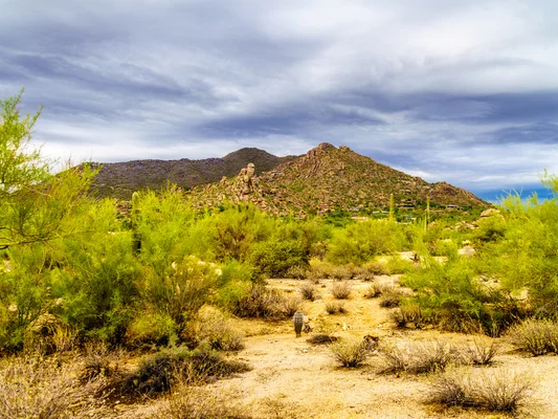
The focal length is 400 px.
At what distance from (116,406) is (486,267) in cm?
960

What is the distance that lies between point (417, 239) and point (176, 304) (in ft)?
25.2

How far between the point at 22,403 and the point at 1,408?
0.28m

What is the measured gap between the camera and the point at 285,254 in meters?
21.3

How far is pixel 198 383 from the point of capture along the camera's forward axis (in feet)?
23.1

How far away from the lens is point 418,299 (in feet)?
37.9

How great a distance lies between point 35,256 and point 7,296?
100 centimetres

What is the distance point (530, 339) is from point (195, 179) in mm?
63344

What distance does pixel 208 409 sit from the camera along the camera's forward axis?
544 centimetres

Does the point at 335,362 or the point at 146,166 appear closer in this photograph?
the point at 335,362

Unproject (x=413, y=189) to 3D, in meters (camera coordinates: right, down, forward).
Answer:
(24.31, -3.70, 73.56)

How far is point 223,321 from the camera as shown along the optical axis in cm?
1019

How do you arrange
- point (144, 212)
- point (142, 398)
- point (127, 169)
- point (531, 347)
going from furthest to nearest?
point (127, 169), point (144, 212), point (531, 347), point (142, 398)

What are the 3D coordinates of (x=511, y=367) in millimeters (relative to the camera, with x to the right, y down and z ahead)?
(4106, 2787, 7199)

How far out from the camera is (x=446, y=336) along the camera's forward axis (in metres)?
10.2

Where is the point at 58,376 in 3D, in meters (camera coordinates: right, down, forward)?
(-2.97, 2.25, 5.34)

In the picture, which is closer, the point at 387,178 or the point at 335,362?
the point at 335,362

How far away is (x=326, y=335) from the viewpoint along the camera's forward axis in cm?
1064

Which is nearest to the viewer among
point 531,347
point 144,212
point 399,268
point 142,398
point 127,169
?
point 142,398

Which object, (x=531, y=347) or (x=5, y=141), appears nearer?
(x=5, y=141)

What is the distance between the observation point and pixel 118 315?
908 centimetres

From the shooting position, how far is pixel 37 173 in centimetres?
713

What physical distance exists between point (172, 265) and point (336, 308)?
6381 mm
